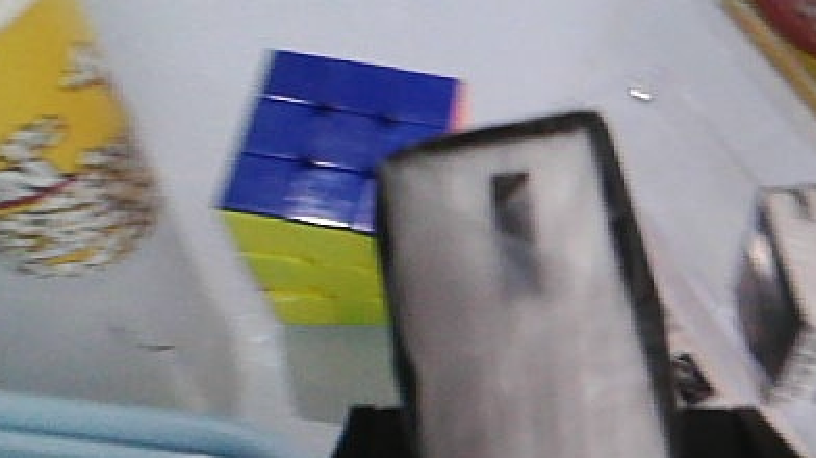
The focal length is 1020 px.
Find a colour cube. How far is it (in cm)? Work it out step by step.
Position in the image: (329, 117)
Endpoints: (283, 321), (370, 65)
Size in pixels = sqrt((370 - 283)^2 + (321 - 65)^2) = 270 px
Real size ≈ 12.7 cm
Distance = focal length * real size / size in pixels = 1020 * 12.7 / 270 = 48.0 cm
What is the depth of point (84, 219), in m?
0.462
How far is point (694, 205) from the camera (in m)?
0.518
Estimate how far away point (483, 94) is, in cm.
56.7
